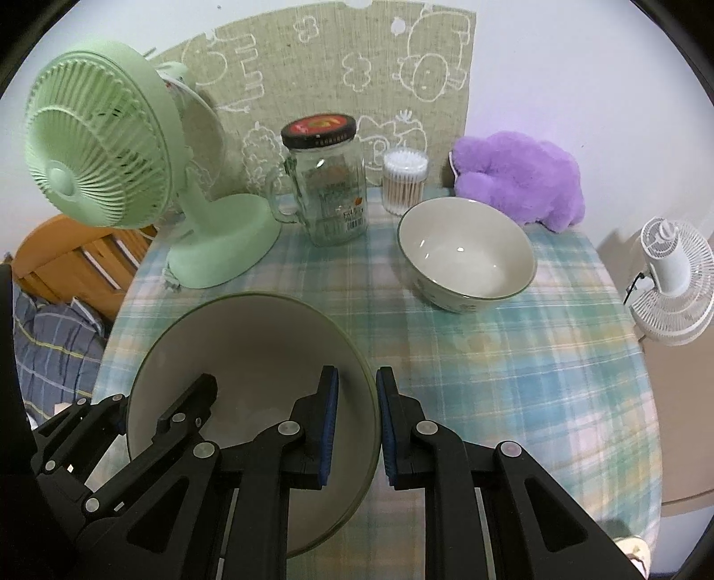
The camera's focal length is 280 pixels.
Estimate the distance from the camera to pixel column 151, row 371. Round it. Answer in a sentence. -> Its depth is about 0.11 m.
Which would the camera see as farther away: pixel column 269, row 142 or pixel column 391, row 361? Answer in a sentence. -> Pixel column 269, row 142 is more distant.
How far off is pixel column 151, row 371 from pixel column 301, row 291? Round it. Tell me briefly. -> Roughly 0.18 m.
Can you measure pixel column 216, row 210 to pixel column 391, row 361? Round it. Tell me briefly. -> About 0.32 m.
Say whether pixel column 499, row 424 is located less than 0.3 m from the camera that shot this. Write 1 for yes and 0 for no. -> 1
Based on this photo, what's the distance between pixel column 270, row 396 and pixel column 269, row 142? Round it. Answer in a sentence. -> That's roughly 0.33 m.
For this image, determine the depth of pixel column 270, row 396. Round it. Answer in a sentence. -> Its depth is about 0.15 m.
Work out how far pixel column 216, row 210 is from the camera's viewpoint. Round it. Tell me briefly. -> Estimated at 0.35 m.
